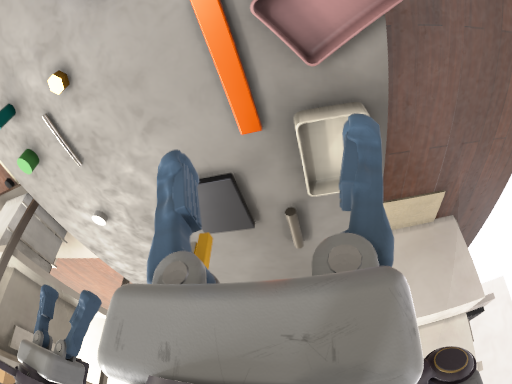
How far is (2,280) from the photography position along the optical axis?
874mm

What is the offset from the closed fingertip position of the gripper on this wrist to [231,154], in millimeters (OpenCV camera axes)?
(-39, -32, 237)

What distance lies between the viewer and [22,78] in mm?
248

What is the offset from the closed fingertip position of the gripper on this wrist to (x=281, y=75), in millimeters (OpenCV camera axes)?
(24, -111, 149)

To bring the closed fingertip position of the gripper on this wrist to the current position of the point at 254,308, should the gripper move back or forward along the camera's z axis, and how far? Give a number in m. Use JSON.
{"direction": "back", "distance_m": 0.075}

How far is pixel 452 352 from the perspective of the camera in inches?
10.15

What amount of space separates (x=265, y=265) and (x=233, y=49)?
1.596ft

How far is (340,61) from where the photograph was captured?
0.252 metres

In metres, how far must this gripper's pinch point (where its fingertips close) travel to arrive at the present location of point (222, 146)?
0.236

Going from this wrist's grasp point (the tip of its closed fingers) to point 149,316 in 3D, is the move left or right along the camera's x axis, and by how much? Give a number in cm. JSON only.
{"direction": "left", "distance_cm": 2.8}

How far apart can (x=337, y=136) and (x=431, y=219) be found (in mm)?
1845

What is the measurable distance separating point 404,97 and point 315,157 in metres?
0.987

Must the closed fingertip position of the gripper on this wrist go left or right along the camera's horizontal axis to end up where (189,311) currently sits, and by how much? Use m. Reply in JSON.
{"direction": "left", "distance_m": 0.018}

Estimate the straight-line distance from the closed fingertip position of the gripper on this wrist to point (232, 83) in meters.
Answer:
0.182

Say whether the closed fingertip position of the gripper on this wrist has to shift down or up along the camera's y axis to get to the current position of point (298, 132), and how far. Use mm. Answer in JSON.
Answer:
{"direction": "up", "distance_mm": 49}

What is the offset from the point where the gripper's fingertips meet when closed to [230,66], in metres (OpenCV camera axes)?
(-0.032, -0.114, 0.134)

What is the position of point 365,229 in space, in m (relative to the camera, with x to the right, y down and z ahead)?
(0.032, 0.011, 0.070)

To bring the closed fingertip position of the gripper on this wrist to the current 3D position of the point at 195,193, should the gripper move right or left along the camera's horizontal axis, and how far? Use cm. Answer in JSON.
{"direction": "left", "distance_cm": 3.2}

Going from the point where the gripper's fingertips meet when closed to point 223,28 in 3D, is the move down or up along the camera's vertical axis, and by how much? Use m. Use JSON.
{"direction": "up", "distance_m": 0.144}

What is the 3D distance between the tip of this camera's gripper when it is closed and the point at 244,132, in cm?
20.6
